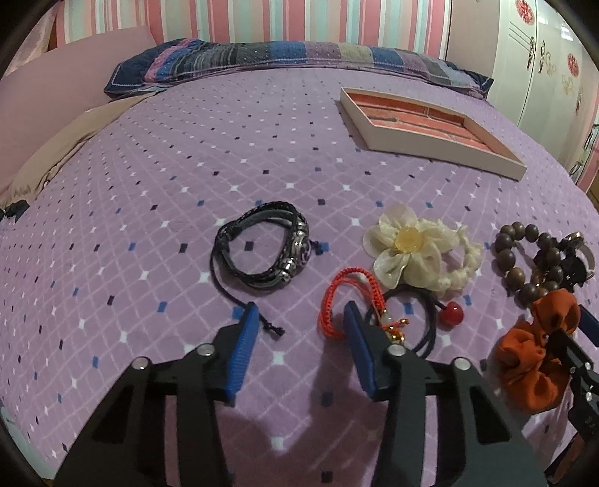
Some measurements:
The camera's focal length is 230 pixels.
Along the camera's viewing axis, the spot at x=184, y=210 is 7.5 in out.
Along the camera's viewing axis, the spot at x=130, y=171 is 9.9 in out.
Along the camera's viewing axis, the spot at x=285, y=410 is 3.9 in out.
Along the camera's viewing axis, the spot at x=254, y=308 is 4.4 in out.
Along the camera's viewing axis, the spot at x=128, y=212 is 7.5 in out.
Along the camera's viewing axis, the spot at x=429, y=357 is 4.4 in out.
